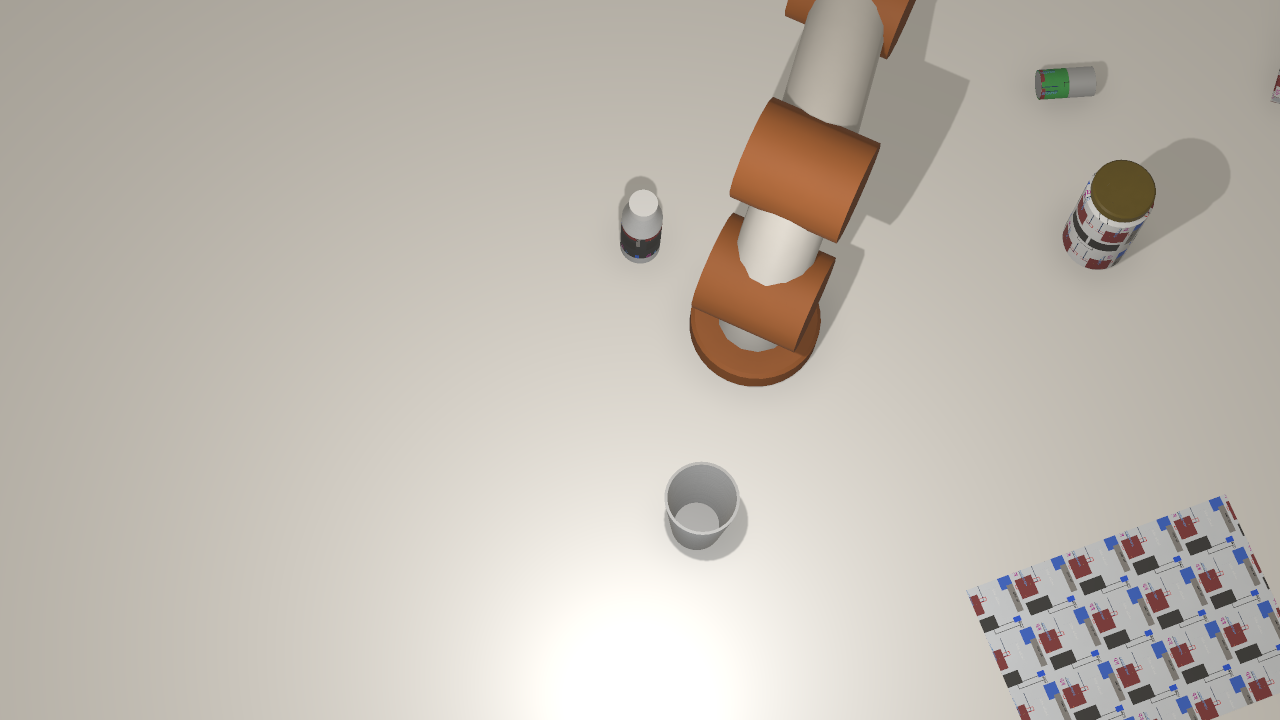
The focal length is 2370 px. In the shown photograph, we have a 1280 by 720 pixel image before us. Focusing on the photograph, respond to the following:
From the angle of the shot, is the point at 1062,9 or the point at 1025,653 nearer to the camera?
the point at 1025,653

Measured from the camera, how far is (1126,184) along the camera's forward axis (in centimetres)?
243.5

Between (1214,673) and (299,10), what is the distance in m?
1.215

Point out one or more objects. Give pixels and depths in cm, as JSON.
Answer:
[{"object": "bottle", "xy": [641, 227], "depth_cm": 246.2}, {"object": "cup", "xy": [700, 504], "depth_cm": 246.3}]

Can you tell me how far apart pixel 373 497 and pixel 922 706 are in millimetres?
602

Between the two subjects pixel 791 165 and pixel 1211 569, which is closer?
pixel 791 165

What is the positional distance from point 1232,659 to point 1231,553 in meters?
0.112

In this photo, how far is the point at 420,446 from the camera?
2.477 meters

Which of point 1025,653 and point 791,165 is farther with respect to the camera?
point 1025,653

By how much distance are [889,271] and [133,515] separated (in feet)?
2.750

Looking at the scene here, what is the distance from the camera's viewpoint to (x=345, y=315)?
252.1 centimetres

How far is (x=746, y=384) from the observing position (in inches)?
98.43

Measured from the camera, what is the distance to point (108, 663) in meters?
2.395

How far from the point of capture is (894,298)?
2.546 metres

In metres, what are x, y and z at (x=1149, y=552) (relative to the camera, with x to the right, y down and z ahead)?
(0.529, 0.200, 2.465)

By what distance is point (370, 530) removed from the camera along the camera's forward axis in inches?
96.34

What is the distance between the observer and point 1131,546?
246.6cm

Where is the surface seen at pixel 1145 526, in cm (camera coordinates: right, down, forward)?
(52.7, 17.4, 247.4)
